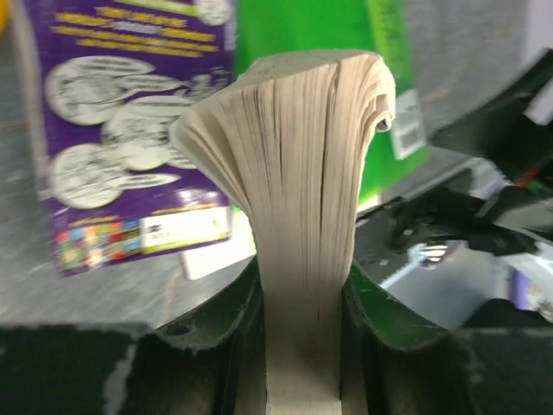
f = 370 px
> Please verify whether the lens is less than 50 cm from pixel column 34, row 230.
Yes.
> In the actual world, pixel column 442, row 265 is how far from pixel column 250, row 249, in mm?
Around 410 mm.
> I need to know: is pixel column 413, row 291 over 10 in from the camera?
Yes.
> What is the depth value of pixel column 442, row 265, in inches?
Around 24.6 in.
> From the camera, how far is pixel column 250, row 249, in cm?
Around 37.0 cm.
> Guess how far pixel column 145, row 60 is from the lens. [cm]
Around 25.0 cm.
